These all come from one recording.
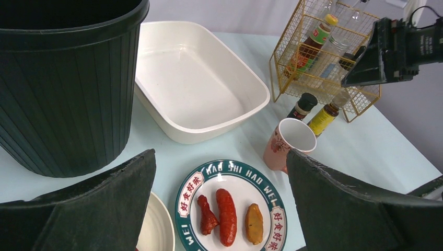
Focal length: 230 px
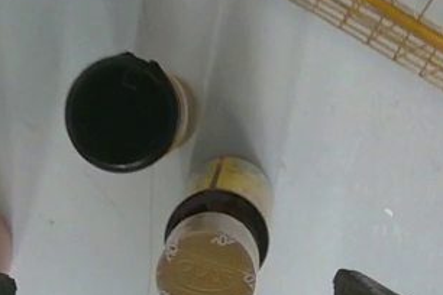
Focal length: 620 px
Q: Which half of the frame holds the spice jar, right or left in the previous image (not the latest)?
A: right
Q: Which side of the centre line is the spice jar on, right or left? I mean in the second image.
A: left
